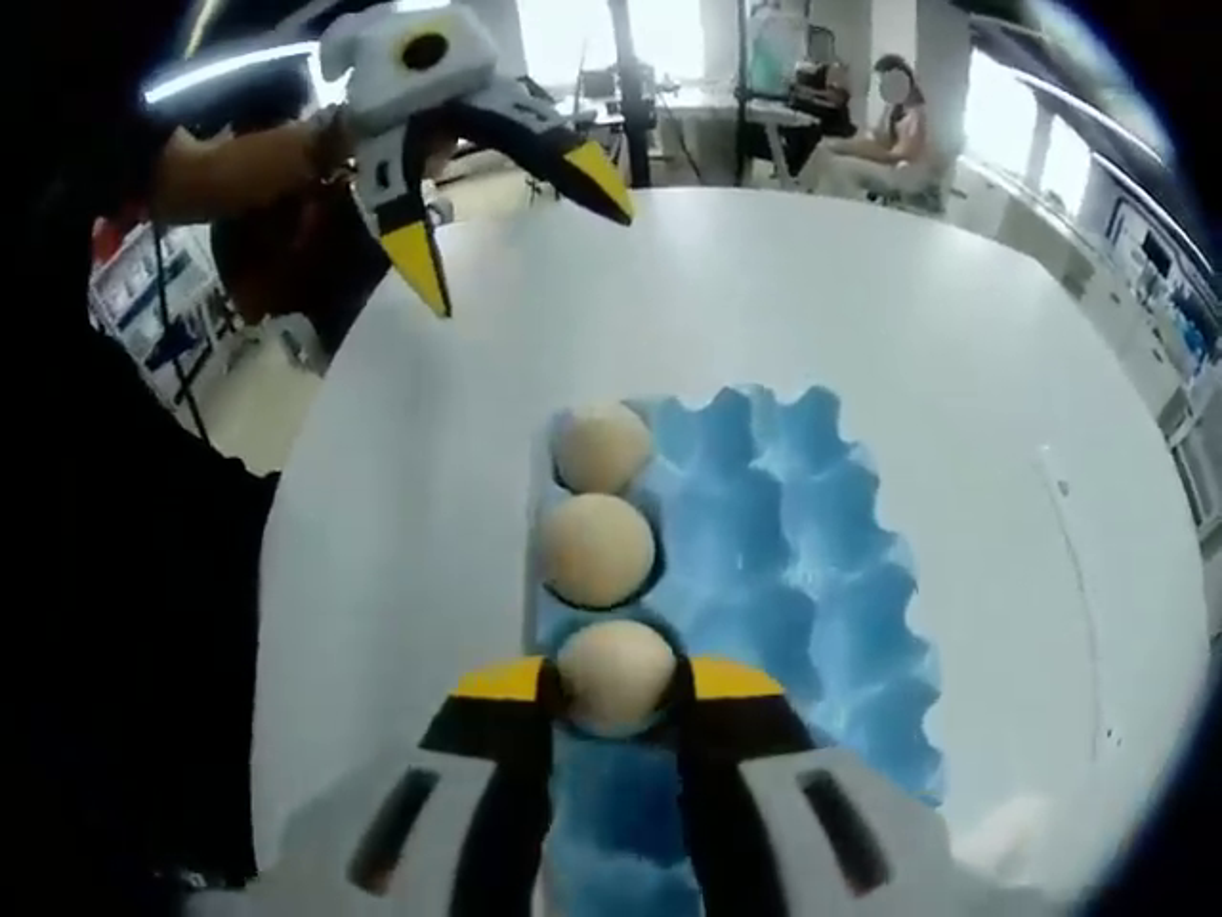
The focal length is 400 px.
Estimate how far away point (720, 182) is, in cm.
168.0
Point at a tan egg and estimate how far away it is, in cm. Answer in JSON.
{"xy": [596, 539], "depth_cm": 12.8}
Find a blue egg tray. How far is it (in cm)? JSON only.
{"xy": [778, 577], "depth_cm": 12.9}
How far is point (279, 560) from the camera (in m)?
0.19
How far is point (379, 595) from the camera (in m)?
0.17
